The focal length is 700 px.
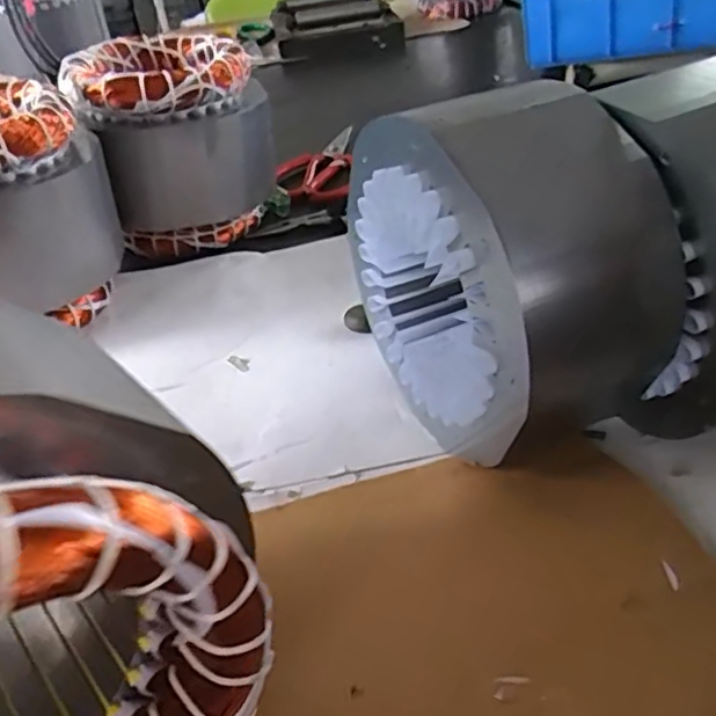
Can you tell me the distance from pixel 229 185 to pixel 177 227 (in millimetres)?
49

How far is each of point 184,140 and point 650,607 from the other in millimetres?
401

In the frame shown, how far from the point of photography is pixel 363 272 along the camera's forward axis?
35.3 centimetres

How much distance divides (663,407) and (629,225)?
0.10 metres

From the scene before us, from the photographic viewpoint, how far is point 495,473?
311 millimetres

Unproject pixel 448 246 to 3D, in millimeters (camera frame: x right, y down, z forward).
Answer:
(35, -43, 270)

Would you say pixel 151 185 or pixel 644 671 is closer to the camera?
pixel 644 671

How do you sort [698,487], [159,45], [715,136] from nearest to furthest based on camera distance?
[715,136] < [698,487] < [159,45]

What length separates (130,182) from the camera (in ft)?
1.61

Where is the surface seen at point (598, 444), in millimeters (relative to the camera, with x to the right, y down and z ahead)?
(113, 41, 330)

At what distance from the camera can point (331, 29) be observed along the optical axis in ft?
3.23

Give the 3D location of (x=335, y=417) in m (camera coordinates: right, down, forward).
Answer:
(-0.012, 0.031, 0.363)

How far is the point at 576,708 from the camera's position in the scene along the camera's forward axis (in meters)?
0.22

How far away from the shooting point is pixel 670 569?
0.26 metres

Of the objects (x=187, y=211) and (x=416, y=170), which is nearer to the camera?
(x=416, y=170)

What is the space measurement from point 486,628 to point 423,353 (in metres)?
0.12

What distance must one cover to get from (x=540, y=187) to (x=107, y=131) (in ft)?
1.09

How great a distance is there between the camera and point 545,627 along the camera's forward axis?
0.25 metres

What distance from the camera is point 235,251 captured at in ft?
1.75

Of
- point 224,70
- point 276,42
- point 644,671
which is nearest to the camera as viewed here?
point 644,671

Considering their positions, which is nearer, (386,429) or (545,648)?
(545,648)

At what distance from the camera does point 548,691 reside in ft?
0.75

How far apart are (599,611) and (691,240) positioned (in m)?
0.14
